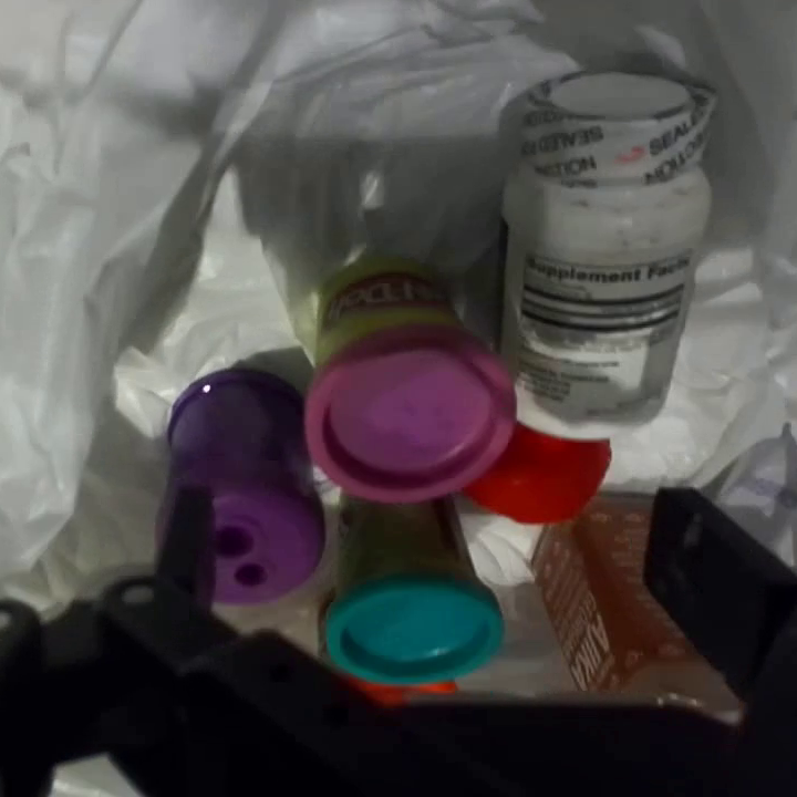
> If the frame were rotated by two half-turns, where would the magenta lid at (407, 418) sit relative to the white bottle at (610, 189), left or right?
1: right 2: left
2
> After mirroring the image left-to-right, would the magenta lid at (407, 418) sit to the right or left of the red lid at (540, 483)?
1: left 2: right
2
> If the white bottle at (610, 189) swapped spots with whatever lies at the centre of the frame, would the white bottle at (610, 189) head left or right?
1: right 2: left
2
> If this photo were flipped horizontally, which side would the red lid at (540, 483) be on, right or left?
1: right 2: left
2
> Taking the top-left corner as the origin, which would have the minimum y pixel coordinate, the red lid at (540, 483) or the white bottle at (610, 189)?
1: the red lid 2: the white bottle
2
